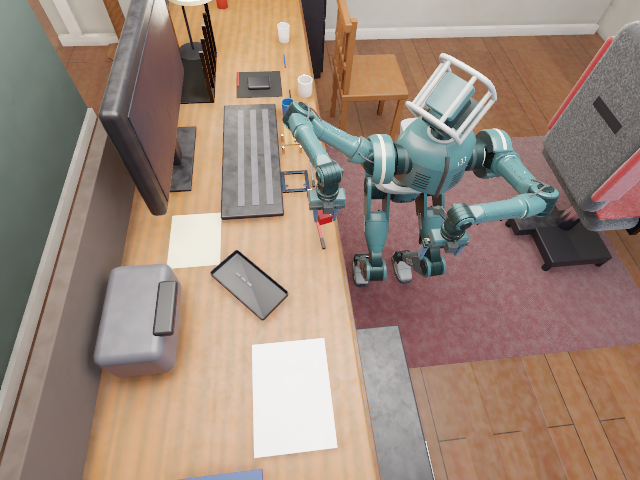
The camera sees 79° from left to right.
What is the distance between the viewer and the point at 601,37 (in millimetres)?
3874

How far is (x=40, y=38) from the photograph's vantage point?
2.351 m

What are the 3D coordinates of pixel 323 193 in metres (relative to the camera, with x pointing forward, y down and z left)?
(1.120, -0.135, -0.010)

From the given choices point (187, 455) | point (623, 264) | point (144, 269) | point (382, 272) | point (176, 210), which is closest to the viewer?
point (187, 455)

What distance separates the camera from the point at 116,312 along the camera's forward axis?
1.182 metres

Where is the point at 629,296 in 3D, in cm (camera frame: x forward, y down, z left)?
(231.4, 33.9, -185.5)

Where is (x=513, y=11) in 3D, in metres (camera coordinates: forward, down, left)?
(3.661, -2.167, -1.835)

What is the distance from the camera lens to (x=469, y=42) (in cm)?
372.4

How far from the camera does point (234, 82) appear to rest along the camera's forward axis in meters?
2.083

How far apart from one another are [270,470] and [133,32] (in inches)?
55.39

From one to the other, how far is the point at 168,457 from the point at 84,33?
370.8 centimetres

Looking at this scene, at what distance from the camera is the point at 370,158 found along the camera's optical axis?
1.335 m

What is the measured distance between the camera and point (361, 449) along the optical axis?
117.1 centimetres

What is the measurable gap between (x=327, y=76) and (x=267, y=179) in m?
2.042

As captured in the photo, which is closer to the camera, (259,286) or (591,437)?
(259,286)

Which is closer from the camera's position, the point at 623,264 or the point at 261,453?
the point at 261,453

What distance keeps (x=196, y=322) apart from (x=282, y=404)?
0.415m

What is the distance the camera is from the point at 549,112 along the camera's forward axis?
10.541ft

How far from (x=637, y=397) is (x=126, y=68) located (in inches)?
107.29

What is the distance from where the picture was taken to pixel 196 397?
1.230 m

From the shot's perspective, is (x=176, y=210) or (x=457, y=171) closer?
(x=457, y=171)

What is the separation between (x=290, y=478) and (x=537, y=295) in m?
1.842

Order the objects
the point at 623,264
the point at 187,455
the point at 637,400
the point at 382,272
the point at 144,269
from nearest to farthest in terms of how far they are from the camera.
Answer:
the point at 187,455 → the point at 144,269 → the point at 382,272 → the point at 637,400 → the point at 623,264
